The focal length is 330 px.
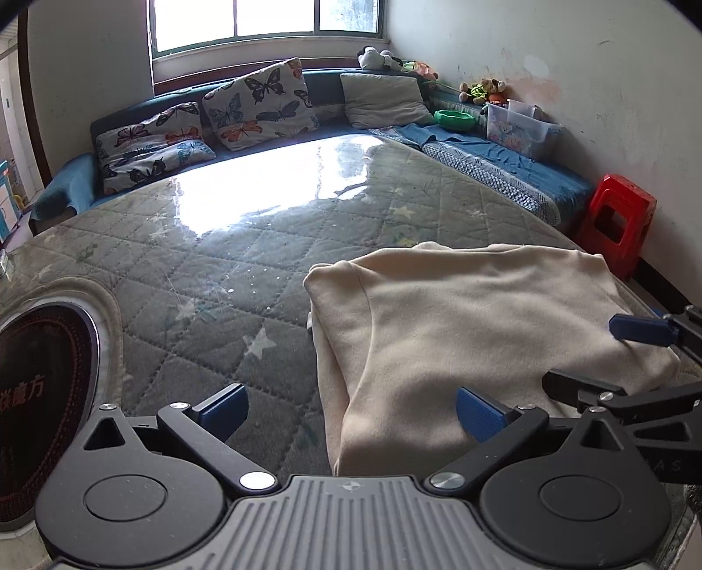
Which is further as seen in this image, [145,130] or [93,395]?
[145,130]

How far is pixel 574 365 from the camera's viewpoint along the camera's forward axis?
17.2 cm

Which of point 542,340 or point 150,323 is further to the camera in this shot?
point 150,323

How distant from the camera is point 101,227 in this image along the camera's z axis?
1.110 ft

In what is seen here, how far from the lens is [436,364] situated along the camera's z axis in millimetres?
166

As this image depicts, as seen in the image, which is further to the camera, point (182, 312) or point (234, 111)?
point (234, 111)

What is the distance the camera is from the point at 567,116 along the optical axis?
1.38m

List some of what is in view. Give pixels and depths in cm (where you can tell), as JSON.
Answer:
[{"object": "dark round induction plate", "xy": [40, 386]}, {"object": "quilted table", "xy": [211, 272], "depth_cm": 26.5}, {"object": "red stool", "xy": [619, 219], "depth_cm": 118.8}, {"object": "cream garment", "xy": [461, 316], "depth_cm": 19.5}]

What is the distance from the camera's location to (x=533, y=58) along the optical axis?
1.34 meters

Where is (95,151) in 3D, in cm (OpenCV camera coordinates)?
(-141.3, -86.0, 122.3)

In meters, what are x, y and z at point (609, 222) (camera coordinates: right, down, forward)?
(1.320, -0.439, 1.240)

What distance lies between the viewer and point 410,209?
347 millimetres

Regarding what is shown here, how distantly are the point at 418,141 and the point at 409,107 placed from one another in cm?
50.2

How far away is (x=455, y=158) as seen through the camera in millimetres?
1482

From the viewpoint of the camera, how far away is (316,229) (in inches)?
12.31

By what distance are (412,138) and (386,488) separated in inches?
76.14

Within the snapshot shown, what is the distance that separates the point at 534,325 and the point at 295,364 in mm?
158

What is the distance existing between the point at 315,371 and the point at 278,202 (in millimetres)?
233
